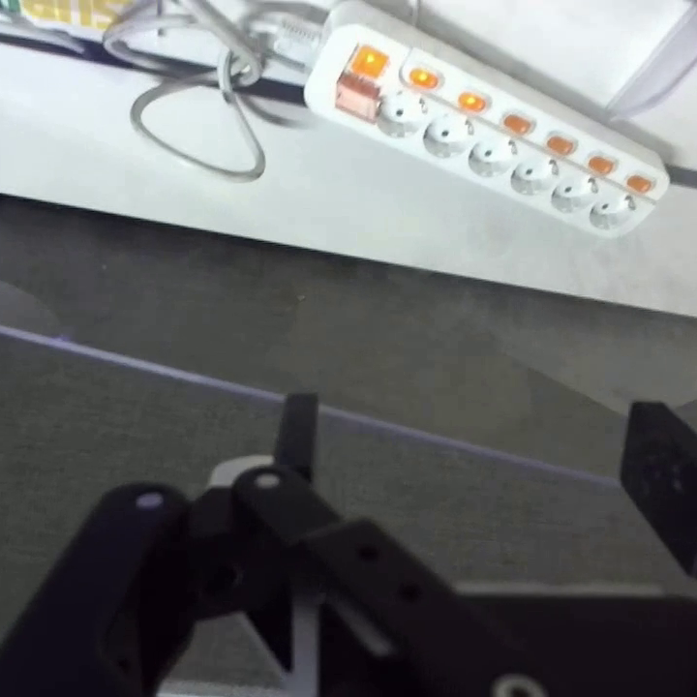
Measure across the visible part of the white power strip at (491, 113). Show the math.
True span: about 8.1 cm
Endpoints: (462, 176), (509, 78)
Span in pixels = sqrt((509 - 462)^2 + (176 - 78)^2) = 109 px
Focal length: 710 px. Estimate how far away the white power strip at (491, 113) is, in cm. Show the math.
Distance = focal length * true span / span in pixels = 710 * 8.1 / 109 = 52.8 cm
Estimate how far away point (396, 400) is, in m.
0.66
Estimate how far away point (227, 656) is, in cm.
49.3
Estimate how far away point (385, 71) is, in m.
0.51
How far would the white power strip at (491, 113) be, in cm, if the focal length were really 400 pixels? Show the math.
Distance = focal length * true span / span in pixels = 400 * 8.1 / 109 = 29.7 cm
